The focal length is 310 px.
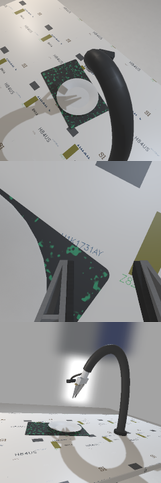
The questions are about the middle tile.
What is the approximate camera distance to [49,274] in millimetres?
305

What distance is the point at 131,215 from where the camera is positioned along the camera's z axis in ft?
1.049

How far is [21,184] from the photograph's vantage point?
0.295 m

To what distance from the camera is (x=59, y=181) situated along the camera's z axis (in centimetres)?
30.2

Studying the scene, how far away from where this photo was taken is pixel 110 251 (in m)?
0.319

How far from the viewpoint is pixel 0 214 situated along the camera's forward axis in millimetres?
276

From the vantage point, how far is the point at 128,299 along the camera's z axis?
327mm

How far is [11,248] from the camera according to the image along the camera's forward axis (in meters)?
0.284
